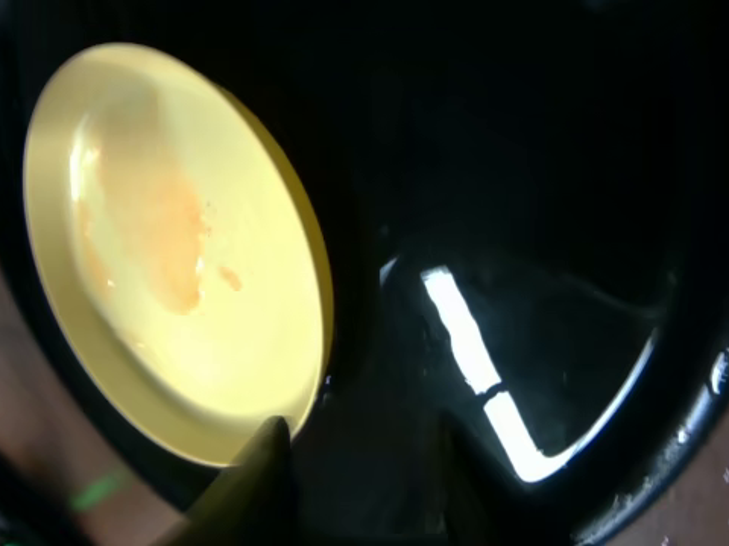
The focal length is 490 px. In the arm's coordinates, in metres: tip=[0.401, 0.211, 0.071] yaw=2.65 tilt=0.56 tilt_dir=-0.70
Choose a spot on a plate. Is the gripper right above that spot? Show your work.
Plate: pixel (167, 243)
Going straight down, the gripper lands at: (474, 315)
Gap right in the image ≈ -0.145 m
Gap up in the image ≈ 0.003 m
Image right, in the arm's axes = (cos(yaw), sin(yaw)) = (cos(2.65), sin(2.65)) = (-0.882, 0.472)
Image up, in the arm's axes = (-sin(yaw), cos(yaw)) = (-0.472, -0.882)
Move = gap right × image right + gap up × image up = -0.145 × (-0.882, 0.472) + 0.003 × (-0.472, -0.882) = (0.126, -0.071) m
New position = tip + move = (0.401, 0.211) + (0.126, -0.071) = (0.527, 0.140) m
Distance to move = √(0.126² + (-0.071)²) = 0.145 m
Lined up (within 0.02 m)? 0.145 ≥ 0.02, so no
